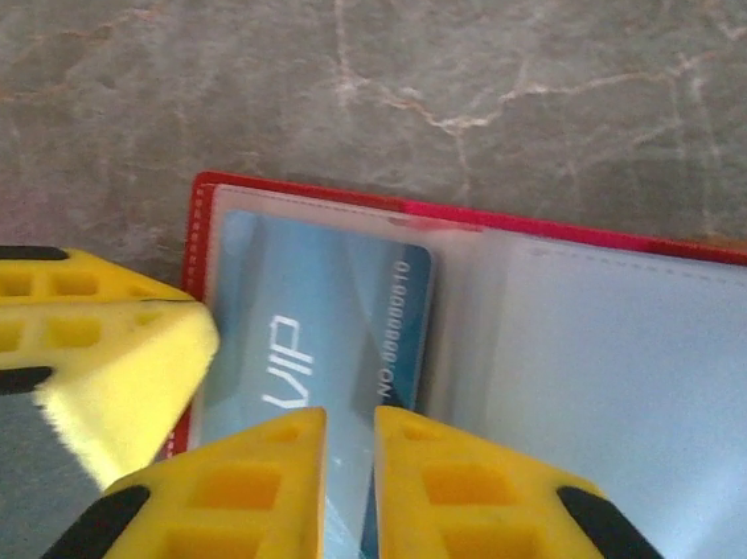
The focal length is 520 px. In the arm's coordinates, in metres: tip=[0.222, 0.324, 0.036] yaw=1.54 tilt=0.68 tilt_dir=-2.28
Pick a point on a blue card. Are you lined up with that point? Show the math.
Blue card: at (320, 307)
Where the gripper would land if lowered vertically: (382, 412)
Offset right in the picture ~ -0.016 m
Offset up in the picture ~ 0.020 m
Picture right, in the arm's axes = (cos(yaw), sin(yaw)) = (cos(1.54), sin(1.54)) = (0.031, 1.000)
Picture up, in the arm's axes = (-sin(yaw), cos(yaw)) = (-1.000, 0.031)
Move = offset right * picture right + offset up * picture up = -0.016 * (0.031, 1.000) + 0.020 * (-1.000, 0.031) = (-0.020, -0.015) m
New position = tip + move = (0.222, 0.324) + (-0.020, -0.015) = (0.202, 0.309) m
Length of the move = sqrt((-0.020)**2 + (-0.015)**2) = 0.025 m
Lined up (within 0.02 m)? 0.025 >= 0.02, so no
